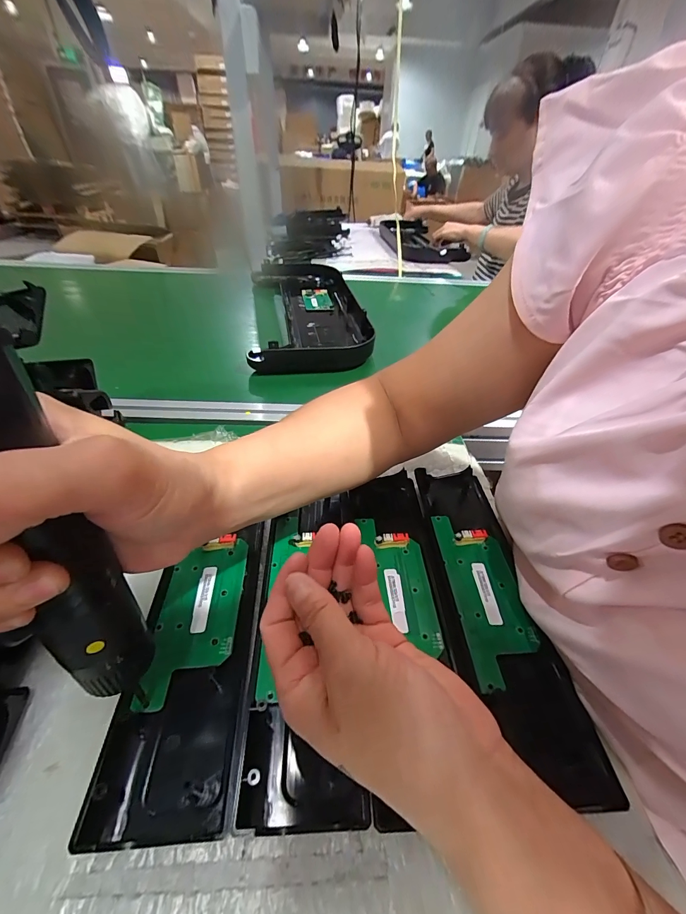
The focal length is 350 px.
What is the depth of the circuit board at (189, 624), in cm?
24.9
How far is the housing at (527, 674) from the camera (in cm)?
27.8
